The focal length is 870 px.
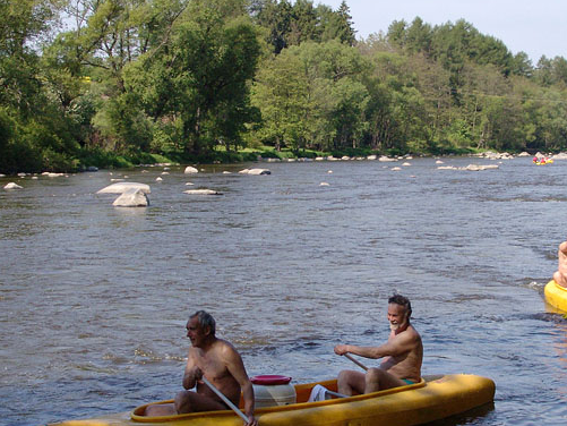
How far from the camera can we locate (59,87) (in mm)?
50426

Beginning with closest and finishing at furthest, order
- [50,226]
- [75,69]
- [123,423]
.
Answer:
[123,423], [50,226], [75,69]

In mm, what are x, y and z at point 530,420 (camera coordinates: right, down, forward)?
(2298, 1939, 7979)

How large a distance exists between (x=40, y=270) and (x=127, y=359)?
6738 millimetres

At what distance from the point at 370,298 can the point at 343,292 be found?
2.04 ft

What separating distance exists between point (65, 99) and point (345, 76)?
33.2 m

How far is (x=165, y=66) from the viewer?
5484 centimetres

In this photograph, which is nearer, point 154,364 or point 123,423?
point 123,423

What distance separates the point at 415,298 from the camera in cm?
1410

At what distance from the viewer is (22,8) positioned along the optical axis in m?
43.8

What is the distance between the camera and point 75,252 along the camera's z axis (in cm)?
1877

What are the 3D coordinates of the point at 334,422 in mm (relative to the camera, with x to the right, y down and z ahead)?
(433, 1774, 7400)

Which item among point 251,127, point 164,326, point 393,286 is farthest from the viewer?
point 251,127

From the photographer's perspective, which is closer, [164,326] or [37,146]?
[164,326]

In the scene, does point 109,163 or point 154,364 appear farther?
point 109,163

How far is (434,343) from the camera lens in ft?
36.6

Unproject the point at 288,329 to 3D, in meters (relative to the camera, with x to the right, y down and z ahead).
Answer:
(0.07, 1.59, 11.98)

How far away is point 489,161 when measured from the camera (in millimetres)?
76111

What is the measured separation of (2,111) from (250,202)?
18004 millimetres

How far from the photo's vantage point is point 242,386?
277 inches

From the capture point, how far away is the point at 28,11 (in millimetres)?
44446

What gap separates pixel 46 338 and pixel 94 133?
1689 inches

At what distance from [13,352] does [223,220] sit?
14157 millimetres
